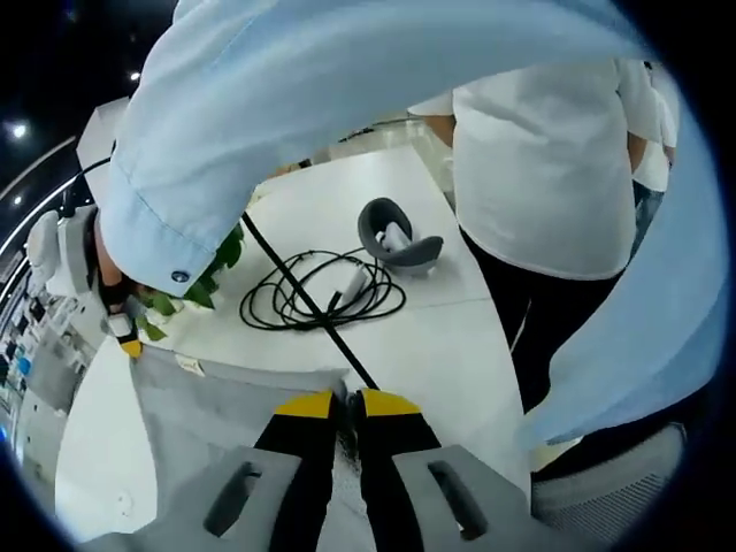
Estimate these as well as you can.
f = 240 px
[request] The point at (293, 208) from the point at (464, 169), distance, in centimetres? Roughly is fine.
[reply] 63 centimetres
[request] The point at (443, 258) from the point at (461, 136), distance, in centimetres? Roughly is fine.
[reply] 23 centimetres
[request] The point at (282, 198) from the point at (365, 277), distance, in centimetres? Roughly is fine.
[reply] 72 centimetres
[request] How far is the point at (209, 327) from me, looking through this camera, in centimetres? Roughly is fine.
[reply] 44 centimetres
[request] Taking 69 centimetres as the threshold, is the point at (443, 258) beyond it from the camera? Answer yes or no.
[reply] no
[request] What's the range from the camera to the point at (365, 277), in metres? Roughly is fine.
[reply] 0.41 metres
